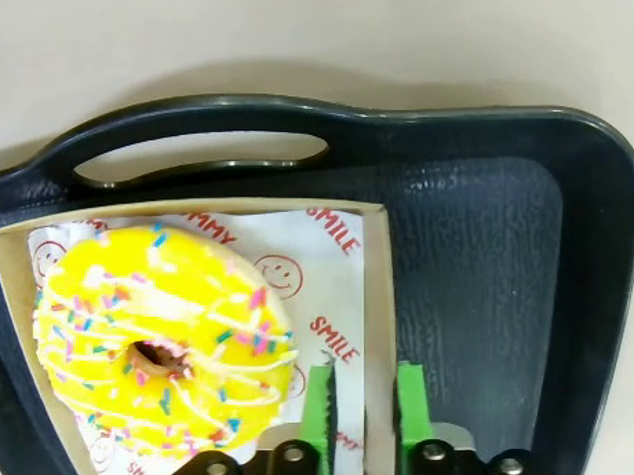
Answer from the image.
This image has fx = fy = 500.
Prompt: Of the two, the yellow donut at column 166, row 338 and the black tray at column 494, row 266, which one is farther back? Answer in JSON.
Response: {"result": "black tray"}

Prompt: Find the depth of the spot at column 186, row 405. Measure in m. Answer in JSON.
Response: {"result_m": 0.154}

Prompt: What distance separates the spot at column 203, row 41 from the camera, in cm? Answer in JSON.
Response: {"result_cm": 15.5}

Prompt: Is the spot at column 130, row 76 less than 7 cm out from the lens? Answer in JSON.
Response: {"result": false}

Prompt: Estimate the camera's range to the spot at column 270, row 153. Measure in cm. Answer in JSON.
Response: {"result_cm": 16.1}

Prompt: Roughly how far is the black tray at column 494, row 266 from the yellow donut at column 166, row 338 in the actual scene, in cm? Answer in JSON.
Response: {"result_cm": 11.8}

